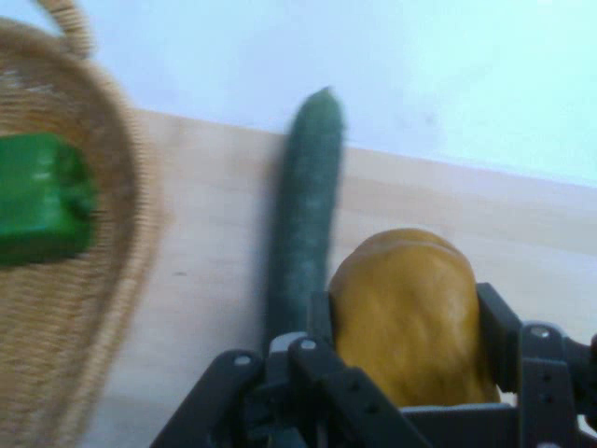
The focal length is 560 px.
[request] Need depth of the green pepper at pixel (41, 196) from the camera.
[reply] Approximately 12.0 inches.
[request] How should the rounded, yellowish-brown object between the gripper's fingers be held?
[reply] Gently but securely, without squeezing
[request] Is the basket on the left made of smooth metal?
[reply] No, the basket on the left is woven from a tan, wicker-like material.
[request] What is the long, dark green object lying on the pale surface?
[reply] A cucumber
